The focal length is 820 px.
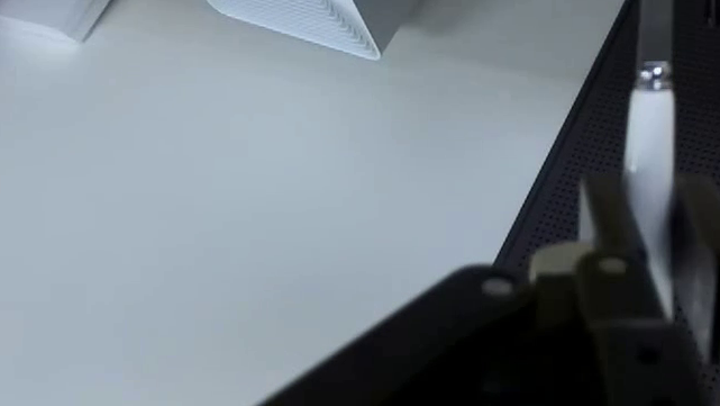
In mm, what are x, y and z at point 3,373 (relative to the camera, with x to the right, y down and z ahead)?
(-531, 256, 1402)

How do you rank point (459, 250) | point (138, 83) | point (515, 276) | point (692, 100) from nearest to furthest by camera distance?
point (515, 276)
point (692, 100)
point (459, 250)
point (138, 83)

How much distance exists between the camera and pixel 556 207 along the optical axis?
1039mm

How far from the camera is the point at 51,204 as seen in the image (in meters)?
1.521

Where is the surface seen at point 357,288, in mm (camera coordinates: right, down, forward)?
(0, 116, 1158)

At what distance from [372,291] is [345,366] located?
3.425 ft

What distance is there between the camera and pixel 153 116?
1.503 metres

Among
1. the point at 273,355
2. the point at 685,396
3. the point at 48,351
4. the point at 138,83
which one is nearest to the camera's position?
the point at 685,396

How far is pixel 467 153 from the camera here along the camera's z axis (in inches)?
45.43

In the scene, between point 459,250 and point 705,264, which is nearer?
point 705,264

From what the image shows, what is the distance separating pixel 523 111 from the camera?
113.4cm

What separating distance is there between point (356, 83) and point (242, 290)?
1.164 feet

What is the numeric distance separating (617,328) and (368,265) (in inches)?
41.95

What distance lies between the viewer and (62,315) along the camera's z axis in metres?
1.398

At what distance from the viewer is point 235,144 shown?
1381mm

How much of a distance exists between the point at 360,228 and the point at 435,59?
0.933 feet

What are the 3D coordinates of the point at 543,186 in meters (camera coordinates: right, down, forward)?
(0.239, -0.021, 1.063)

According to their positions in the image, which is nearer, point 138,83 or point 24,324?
point 24,324

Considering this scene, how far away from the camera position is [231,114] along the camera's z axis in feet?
4.631

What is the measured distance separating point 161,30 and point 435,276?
794 millimetres

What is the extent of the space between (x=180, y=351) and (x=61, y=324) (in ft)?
0.785

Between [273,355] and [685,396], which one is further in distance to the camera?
[273,355]

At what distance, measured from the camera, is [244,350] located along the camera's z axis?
3.968 ft
